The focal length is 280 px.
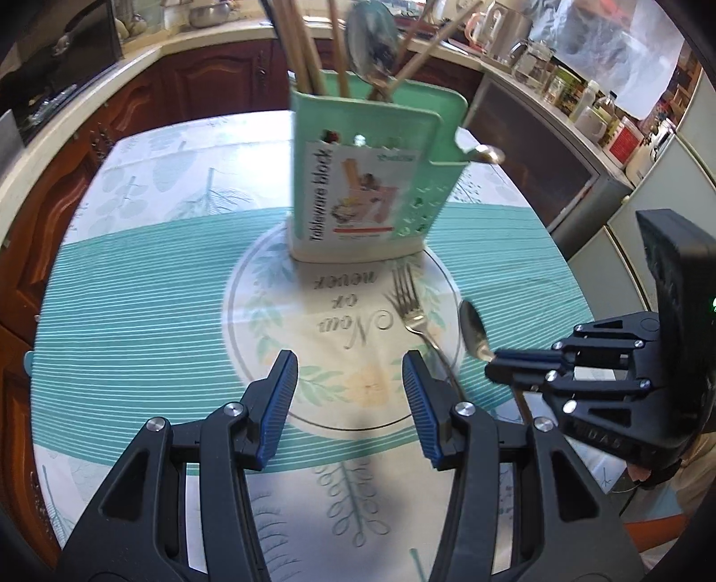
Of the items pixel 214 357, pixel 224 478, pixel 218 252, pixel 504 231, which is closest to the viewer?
pixel 224 478

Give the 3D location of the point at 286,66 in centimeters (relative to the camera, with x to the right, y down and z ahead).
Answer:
(-21.7, -71.6, 67.9)

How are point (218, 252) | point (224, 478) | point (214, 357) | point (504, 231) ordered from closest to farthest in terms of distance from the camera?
point (224, 478)
point (214, 357)
point (218, 252)
point (504, 231)

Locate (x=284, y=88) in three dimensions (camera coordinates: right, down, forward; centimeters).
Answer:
(-23.0, -67.0, 75.2)

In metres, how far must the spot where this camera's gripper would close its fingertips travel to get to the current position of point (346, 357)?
0.044

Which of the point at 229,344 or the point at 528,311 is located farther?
the point at 528,311

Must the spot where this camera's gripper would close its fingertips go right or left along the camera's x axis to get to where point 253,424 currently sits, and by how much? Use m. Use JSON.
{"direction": "left", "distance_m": 0.030}

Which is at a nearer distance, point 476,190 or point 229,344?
point 229,344

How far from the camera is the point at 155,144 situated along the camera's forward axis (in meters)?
0.282

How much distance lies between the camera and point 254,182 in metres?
0.257

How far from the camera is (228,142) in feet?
0.971

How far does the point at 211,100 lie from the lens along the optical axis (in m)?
0.706

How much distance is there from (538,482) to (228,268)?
0.709 feet

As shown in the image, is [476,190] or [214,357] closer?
[214,357]

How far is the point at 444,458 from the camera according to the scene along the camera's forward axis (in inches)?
2.49

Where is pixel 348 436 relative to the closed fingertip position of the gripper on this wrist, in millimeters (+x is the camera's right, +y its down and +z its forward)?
(-2, 55, 17)

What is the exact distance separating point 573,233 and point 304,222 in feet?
2.806

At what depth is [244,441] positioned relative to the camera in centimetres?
6.7

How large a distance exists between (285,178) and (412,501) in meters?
0.300

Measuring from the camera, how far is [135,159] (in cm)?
26.0

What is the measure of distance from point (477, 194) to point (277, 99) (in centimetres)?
83.2

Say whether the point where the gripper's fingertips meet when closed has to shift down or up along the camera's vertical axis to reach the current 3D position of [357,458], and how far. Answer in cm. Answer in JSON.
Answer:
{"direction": "down", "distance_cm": 6.8}

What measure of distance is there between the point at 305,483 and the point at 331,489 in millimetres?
16

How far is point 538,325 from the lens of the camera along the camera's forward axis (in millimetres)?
212

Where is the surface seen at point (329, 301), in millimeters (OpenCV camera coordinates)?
(-16, 12, 192)

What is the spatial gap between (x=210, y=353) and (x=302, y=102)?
157mm

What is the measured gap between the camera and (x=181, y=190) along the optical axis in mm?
237
